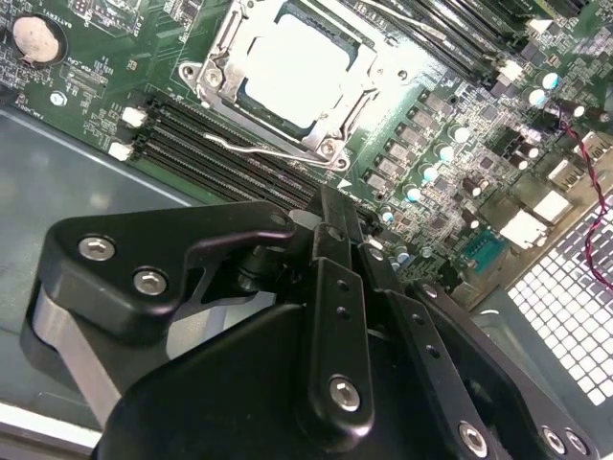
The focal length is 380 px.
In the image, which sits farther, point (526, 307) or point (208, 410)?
point (526, 307)

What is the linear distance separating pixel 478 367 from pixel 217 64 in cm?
17.3

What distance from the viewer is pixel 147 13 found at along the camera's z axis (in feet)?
0.592

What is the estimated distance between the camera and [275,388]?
0.218 feet

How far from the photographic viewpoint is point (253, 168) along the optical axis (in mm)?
218

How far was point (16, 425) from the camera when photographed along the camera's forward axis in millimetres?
92

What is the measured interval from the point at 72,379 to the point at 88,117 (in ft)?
0.559

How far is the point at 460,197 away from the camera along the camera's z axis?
0.763 ft

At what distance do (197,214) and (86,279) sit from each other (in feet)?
0.113

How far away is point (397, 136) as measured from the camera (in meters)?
0.213

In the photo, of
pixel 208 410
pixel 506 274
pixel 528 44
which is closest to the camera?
pixel 208 410

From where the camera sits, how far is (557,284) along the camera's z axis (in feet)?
0.644

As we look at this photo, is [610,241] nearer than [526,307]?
Yes

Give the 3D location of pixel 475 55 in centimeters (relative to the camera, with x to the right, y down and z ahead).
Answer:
(8.6, -8.8, 19.1)

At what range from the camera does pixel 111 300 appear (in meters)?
0.065

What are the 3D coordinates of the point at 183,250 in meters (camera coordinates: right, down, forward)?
(-0.026, 0.005, 0.082)

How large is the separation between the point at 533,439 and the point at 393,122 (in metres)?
0.167
